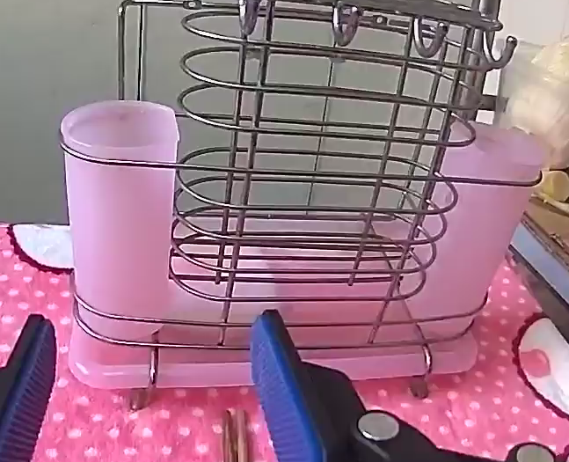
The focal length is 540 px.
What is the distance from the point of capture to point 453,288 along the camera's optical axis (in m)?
0.332

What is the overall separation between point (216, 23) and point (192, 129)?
8.89 inches

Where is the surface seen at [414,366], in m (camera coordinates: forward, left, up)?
(0.339, -0.087, -0.087)

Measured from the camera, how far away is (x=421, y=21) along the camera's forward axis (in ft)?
0.702

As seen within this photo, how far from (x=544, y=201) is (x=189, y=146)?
73.5 centimetres

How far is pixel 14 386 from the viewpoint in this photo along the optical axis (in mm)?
84

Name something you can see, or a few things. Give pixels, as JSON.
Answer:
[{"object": "wire utensil rack", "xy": [303, 175]}]

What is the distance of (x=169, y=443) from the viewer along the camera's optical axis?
0.959 feet

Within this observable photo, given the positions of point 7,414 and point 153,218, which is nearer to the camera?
point 7,414

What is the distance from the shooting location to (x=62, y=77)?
3.052 feet

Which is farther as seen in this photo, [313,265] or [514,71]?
[514,71]

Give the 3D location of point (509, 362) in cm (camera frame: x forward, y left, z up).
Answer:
(39.7, -18.2, -10.3)

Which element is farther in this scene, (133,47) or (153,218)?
(133,47)

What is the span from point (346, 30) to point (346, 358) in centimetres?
20.2

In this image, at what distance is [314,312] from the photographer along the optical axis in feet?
1.146

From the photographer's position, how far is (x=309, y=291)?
0.371 metres

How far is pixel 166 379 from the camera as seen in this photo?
298 millimetres
